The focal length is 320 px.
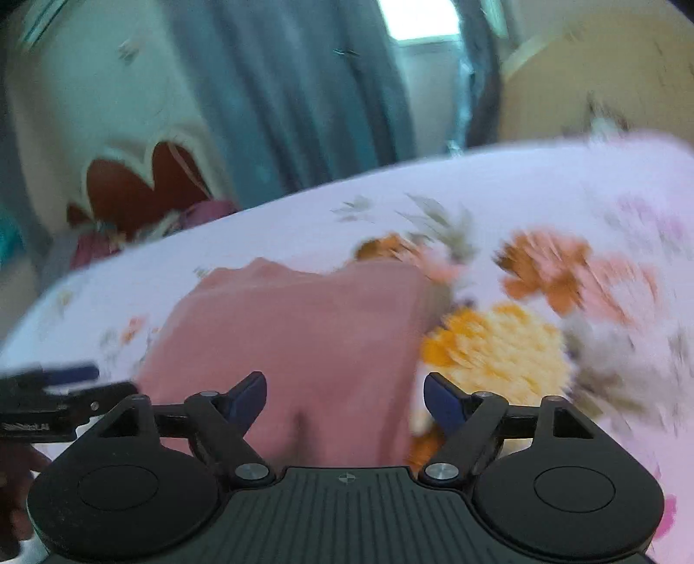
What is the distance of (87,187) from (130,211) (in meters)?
0.403

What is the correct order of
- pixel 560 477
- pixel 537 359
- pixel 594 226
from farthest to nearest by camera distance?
pixel 594 226, pixel 537 359, pixel 560 477

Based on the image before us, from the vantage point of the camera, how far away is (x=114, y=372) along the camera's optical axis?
27.5 cm

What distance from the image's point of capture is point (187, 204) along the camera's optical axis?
141.2cm

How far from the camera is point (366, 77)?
0.935m

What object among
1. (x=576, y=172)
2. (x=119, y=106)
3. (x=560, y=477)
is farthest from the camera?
(x=119, y=106)

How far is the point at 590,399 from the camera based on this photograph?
0.147 metres

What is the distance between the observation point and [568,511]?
1.51 inches

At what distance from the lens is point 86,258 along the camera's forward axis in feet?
4.107

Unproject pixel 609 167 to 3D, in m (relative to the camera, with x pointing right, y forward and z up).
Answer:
(0.374, 0.315, 0.192)

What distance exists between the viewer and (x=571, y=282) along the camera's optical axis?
21.1 centimetres

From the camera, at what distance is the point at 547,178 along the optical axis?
32.8 centimetres

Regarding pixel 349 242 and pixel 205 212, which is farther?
pixel 205 212

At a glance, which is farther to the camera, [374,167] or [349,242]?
[374,167]

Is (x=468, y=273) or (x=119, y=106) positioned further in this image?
(x=119, y=106)

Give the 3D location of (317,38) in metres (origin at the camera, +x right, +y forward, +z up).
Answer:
(-0.103, 0.863, 0.940)

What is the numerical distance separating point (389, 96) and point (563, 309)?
41.34 inches

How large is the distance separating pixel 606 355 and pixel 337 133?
119.6cm

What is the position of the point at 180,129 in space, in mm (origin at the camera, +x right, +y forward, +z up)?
(-769, 1194, 797)

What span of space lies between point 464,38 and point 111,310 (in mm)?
1263

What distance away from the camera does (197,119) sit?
3.834ft

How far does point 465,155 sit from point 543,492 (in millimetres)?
471

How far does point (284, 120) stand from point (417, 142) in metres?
0.525
